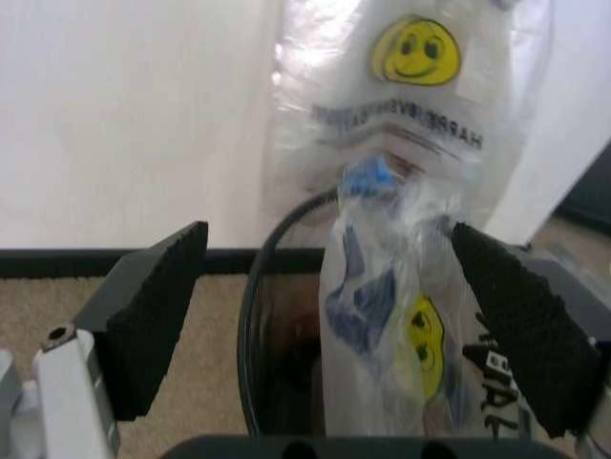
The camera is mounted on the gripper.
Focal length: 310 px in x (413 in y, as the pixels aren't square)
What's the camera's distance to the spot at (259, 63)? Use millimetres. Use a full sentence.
The distance from the camera to the spot at (259, 63) is 370 millimetres.
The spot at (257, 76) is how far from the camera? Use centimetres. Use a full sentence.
The z-distance from the camera to the spot at (257, 76) is 38 centimetres.
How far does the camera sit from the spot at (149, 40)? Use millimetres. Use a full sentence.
From the viewpoint of this photo, the spot at (149, 40) is 336 millimetres away.
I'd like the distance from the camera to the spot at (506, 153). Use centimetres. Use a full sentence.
Looking through the camera, the spot at (506, 153) is about 38 centimetres away.
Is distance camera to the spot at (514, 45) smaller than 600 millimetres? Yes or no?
yes
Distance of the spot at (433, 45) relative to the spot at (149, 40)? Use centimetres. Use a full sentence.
The direct distance between the spot at (149, 40) and the spot at (433, 45) works out to 33 centimetres.
